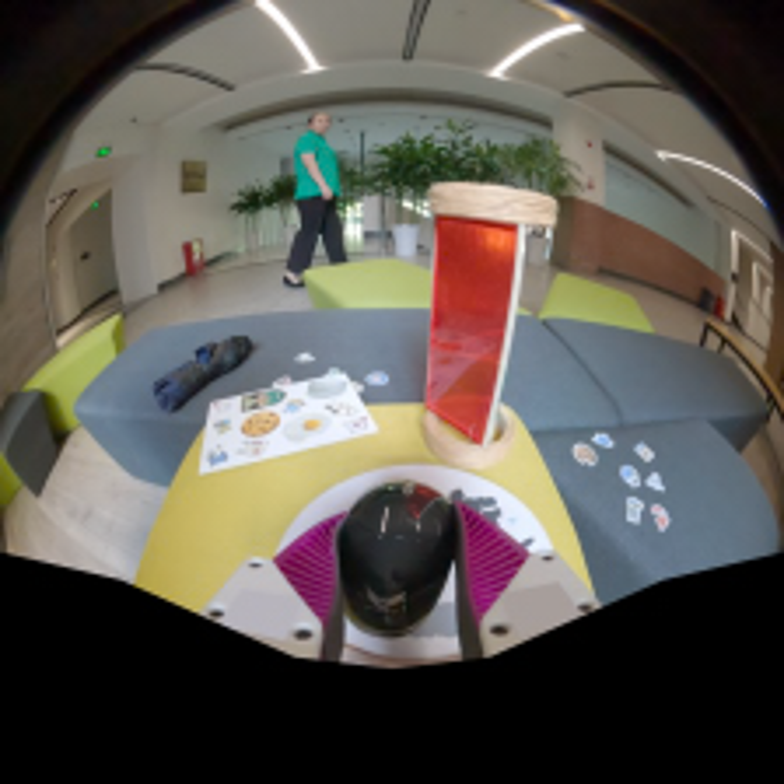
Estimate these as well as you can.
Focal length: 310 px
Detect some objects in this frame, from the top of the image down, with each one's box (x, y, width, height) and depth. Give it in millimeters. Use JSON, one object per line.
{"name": "red fire extinguisher box", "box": [182, 238, 21, 38], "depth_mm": 3964}
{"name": "lime green ottoman", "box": [304, 259, 126, 49], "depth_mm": 1060}
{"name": "lime green ottoman", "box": [539, 273, 115, 59], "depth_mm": 1037}
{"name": "dark blue folded umbrella", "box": [154, 336, 98, 77], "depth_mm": 508}
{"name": "white sticker sheet", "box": [200, 371, 178, 105], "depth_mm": 372}
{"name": "small sticker", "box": [574, 444, 24, 22], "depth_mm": 358}
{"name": "small sticker", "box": [620, 466, 20, 20], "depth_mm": 314}
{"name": "white round plate", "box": [276, 466, 277, 196], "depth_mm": 154}
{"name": "small sticker", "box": [626, 497, 18, 28], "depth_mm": 272}

